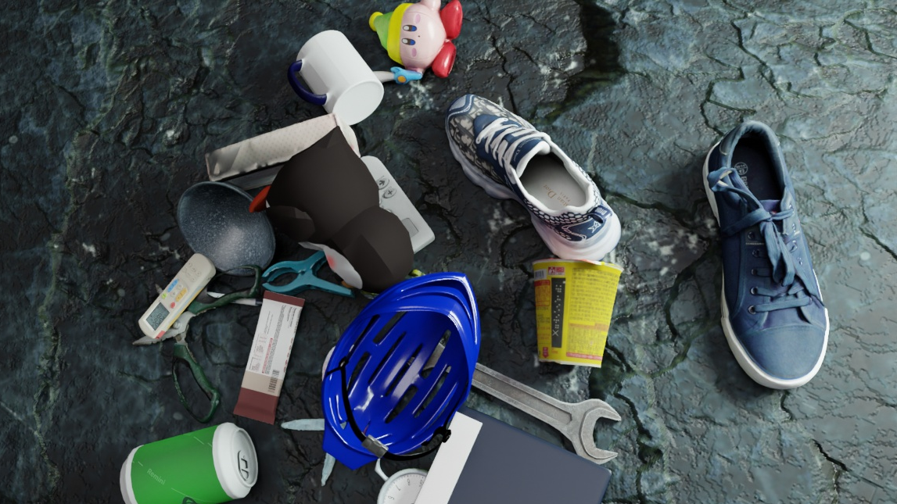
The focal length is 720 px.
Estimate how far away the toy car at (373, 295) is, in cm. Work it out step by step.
Opposite edges: (363, 296), (423, 272)
Real size parallel to the image plane: about 8.0 cm
Size in the image = sqrt((423 - 363)^2 + (296 - 272)^2) = 65 px
Distance from the camera = focal length * real size / size in the image = 720 * 8.0 / 65 = 88.6 cm
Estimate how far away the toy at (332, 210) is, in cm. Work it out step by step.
Opposite edges: (290, 157), (386, 289)
Real size parallel to the image plane: about 18.9 cm
Size in the image = sqrt((386 - 290)^2 + (289 - 157)^2) = 163 px
Distance from the camera = focal length * real size / size in the image = 720 * 18.9 / 163 = 83.5 cm
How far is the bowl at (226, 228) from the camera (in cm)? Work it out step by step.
Opposite edges: (179, 229), (273, 229)
Real size parallel to the image plane: about 12.0 cm
Size in the image = 273 - 179 = 94 px
Distance from the camera = focal length * real size / size in the image = 720 * 12.0 / 94 = 91.9 cm
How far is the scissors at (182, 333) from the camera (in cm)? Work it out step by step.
Opposite edges: (148, 345), (248, 266)
Real size parallel to the image plane: about 16.3 cm
Size in the image = sqrt((248 - 148)^2 + (345 - 266)^2) = 127 px
Distance from the camera = focal length * real size / size in the image = 720 * 16.3 / 127 = 92.4 cm
